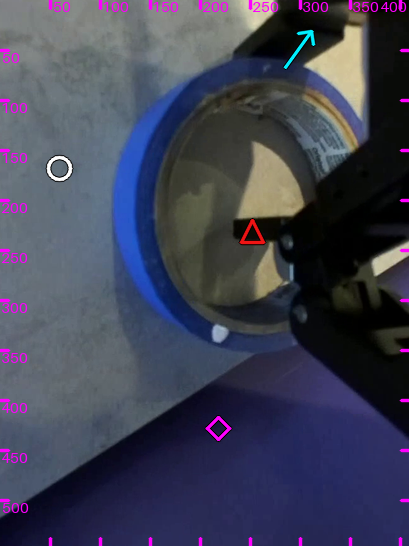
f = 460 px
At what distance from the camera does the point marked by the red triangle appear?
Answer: 0.146 metres
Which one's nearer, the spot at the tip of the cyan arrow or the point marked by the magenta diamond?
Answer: The spot at the tip of the cyan arrow
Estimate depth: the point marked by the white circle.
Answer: 0.139 metres
